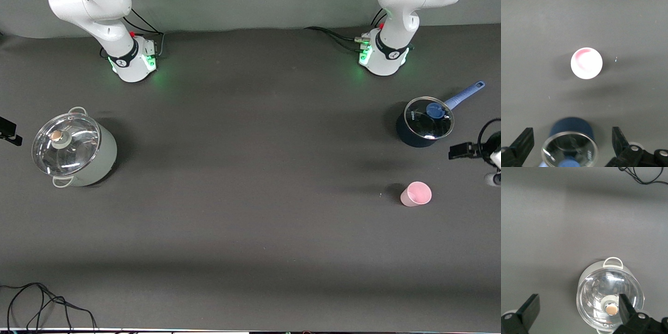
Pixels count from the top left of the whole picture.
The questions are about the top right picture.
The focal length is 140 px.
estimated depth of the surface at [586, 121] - 47.3 centimeters
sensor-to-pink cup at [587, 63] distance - 39.9 centimeters
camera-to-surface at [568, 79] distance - 42.0 centimeters
